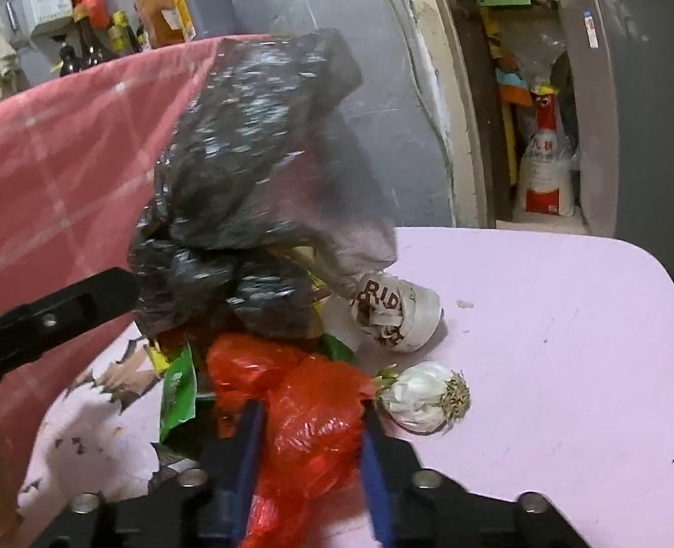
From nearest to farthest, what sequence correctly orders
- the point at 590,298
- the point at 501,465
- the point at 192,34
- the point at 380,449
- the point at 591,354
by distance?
the point at 380,449 < the point at 501,465 < the point at 591,354 < the point at 590,298 < the point at 192,34

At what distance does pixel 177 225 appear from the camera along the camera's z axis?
0.403ft

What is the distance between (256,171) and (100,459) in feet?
0.633

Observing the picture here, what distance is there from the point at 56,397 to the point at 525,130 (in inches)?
61.80

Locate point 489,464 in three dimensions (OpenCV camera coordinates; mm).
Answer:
(65, 75, 123)

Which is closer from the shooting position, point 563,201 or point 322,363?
point 322,363

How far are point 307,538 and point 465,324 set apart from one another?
145mm

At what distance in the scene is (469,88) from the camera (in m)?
0.501

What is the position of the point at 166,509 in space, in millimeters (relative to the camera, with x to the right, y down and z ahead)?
(-34, 47, 56)

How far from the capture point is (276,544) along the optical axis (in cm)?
9.8

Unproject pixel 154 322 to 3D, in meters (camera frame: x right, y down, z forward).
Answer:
(-0.090, 0.023, 0.162)

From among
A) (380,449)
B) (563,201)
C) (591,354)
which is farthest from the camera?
(563,201)

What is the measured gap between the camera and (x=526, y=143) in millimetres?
1233

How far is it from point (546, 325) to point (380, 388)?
4.22 inches

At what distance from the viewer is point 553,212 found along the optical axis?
1.244 m

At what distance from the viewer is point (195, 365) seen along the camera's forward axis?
5.74 inches

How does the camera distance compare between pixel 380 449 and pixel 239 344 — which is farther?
pixel 239 344

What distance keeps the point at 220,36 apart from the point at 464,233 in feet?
1.414

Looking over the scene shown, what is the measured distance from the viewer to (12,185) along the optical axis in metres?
0.202

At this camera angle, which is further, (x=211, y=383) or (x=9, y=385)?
(x=9, y=385)

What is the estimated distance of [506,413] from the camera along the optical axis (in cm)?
14.3

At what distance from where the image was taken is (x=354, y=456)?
10.2cm

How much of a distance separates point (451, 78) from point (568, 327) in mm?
445
